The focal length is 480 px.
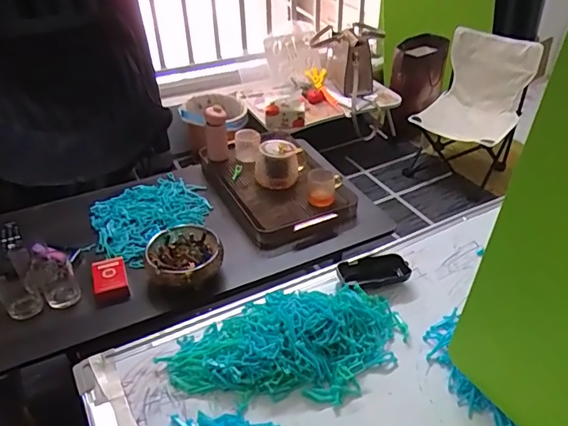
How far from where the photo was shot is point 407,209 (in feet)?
5.503

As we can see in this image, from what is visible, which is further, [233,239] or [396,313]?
[233,239]

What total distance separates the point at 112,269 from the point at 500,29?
2.296 metres

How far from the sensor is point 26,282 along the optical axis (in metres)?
0.902

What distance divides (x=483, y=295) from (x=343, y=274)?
0.812ft

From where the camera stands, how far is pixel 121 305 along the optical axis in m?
0.878

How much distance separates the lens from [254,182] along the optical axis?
1083mm

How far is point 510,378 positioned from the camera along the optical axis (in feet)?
1.734

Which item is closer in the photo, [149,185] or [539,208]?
[539,208]

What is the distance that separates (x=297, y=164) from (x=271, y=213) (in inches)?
5.27

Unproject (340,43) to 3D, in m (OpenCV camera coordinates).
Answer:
(0.216, -0.641, 1.840)

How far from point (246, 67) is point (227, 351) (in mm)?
1607

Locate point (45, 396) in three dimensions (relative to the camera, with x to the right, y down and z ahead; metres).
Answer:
(-0.590, 0.453, 1.202)

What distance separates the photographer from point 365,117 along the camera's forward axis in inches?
75.91

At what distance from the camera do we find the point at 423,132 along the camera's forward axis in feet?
6.425

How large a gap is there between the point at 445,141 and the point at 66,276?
163.2 cm

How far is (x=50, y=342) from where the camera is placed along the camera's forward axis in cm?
81.4

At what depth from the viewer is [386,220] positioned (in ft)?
3.347

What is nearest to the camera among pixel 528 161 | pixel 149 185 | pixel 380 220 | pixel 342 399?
pixel 528 161

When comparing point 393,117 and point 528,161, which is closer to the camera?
point 528,161

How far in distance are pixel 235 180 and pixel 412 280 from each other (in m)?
0.541

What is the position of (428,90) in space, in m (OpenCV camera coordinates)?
(0.593, -0.503, 1.978)

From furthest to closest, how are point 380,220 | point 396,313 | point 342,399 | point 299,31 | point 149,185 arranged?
point 299,31 > point 149,185 > point 380,220 > point 396,313 > point 342,399
